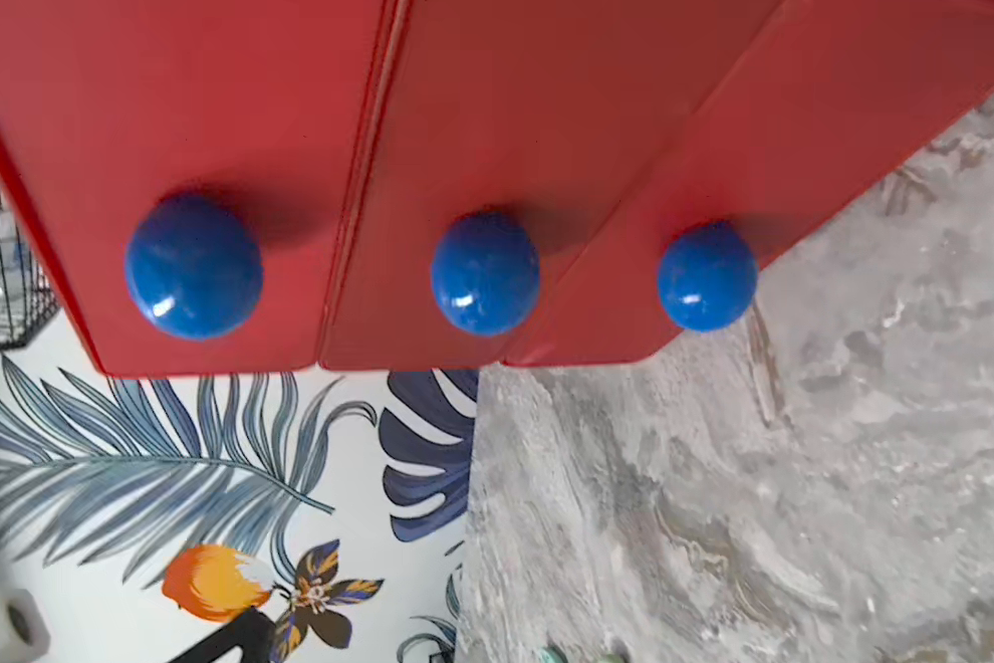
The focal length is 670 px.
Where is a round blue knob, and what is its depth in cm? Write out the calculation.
Pixel: (193, 262)
Endpoints: (154, 324), (235, 216)
Span in pixels = √((235 − 154)² + (324 − 216)²) = 135 px
Real span ≈ 3.0 cm
Depth = focal length × real span ÷ span in pixels = 670 × 3.0 ÷ 135 = 14.9 cm
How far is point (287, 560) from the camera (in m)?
0.588
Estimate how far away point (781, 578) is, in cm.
23.9
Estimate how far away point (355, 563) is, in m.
0.614
